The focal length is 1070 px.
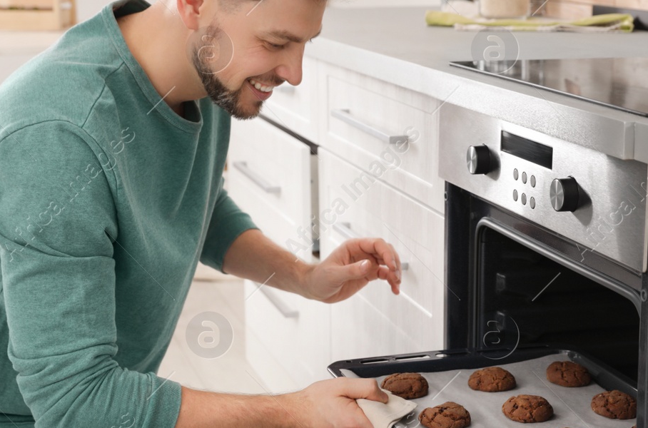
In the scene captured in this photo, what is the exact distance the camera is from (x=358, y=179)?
6.00ft

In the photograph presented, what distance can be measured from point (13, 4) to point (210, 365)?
1.24m

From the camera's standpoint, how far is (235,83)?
1211 mm

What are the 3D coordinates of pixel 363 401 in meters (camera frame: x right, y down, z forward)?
(0.04, 0.20, 1.14)

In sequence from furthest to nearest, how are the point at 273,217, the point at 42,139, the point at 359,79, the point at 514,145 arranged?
the point at 273,217
the point at 359,79
the point at 514,145
the point at 42,139

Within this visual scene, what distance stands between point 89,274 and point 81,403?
130 millimetres

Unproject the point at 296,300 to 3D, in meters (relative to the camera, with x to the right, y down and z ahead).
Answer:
(-0.06, 0.18, 2.24)

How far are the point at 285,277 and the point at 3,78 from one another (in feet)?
9.67

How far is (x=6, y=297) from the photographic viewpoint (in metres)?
1.10

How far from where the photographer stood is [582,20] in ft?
6.83

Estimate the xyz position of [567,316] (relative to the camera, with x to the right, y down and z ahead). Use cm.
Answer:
(34, 14, 147)

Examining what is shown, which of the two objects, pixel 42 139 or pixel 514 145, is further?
pixel 514 145

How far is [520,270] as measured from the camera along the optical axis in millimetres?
1465

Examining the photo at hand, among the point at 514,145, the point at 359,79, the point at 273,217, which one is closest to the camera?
the point at 514,145

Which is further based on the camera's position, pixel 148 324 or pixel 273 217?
pixel 273 217

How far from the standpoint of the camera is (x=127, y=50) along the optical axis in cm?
123

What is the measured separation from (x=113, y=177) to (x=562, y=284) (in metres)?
0.65

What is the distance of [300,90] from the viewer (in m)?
2.10

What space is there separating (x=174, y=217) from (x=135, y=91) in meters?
0.19

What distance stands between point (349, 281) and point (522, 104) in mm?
391

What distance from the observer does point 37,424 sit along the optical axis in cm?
112

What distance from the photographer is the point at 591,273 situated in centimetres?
117

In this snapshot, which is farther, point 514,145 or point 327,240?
point 327,240
